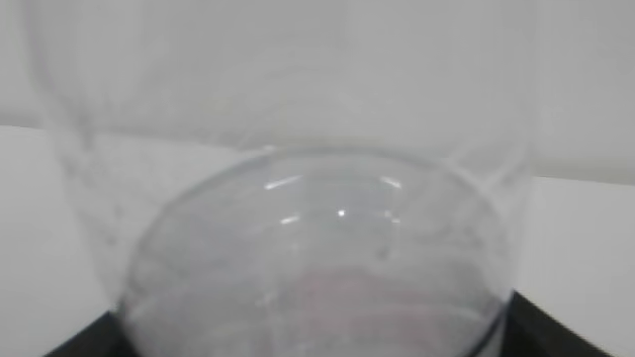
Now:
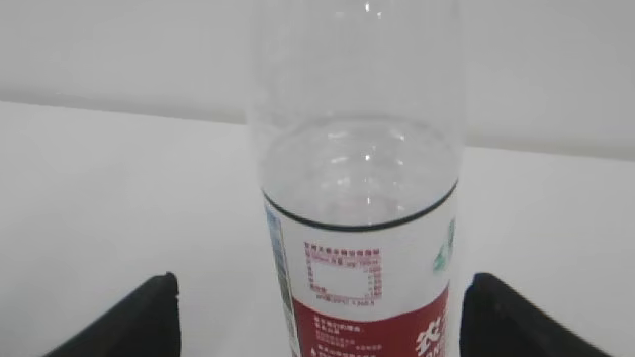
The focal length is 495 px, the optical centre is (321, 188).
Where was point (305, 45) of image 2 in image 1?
[285, 52]
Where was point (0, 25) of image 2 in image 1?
out of view
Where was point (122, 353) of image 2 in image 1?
on the gripper
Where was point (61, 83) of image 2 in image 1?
[12, 102]
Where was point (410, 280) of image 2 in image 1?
out of view
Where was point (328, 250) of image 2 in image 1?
out of view
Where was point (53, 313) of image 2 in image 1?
out of view
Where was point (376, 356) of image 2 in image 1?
out of view
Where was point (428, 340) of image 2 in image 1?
out of view
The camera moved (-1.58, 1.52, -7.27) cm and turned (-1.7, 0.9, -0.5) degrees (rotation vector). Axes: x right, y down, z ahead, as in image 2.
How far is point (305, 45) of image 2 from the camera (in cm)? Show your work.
In image 1: (285, 52)
Lens distortion: small
Without the rotation = (285, 52) rotated by (1.7, -0.9, 0.5) degrees = (278, 36)
Shift in x = 278 − 305 = -27 px
Pixels from centre = 278 − 321 = -43 px
Depth = (focal length × move right − pixels from centre × move ahead) ÷ shift = (495 × (-1.58) − (-43) × (-7.27)) ÷ (-27) = (-782.1 − 312.61) ÷ (-27) = -1094.71 ÷ (-27) = 40.5 cm
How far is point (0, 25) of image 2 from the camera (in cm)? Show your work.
In image 1: out of view, so can't triangulate
Depth by eye ≈ 49.5 cm
